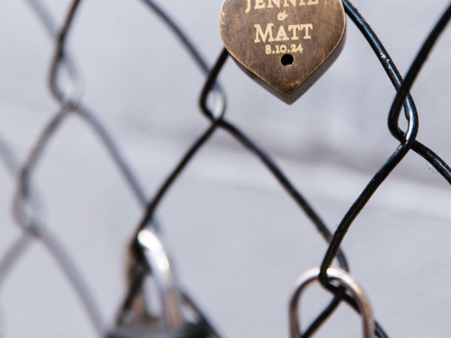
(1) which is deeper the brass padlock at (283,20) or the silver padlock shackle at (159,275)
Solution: Measured from the camera, the farther of the brass padlock at (283,20) and the silver padlock shackle at (159,275) is the silver padlock shackle.
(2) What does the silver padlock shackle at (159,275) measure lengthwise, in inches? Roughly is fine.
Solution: The longest visible dimension of the silver padlock shackle at (159,275) is 1 inch.
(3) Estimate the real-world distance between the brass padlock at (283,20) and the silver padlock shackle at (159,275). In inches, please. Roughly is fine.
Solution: From the brass padlock at (283,20) to the silver padlock shackle at (159,275) it is 5 inches.
